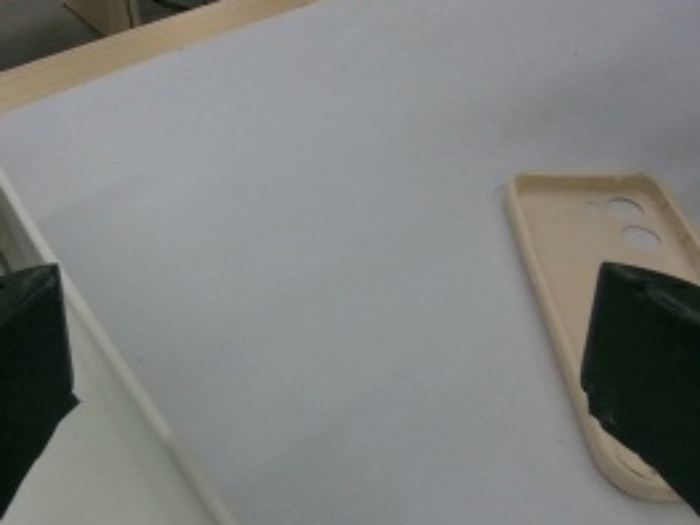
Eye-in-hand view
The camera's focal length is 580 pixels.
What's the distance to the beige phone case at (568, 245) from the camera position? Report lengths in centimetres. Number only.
30.1
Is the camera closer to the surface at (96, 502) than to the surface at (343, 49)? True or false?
True.
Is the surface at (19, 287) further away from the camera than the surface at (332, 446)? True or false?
False.
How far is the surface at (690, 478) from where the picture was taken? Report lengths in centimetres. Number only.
8.3
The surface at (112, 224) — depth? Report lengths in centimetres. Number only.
28.7
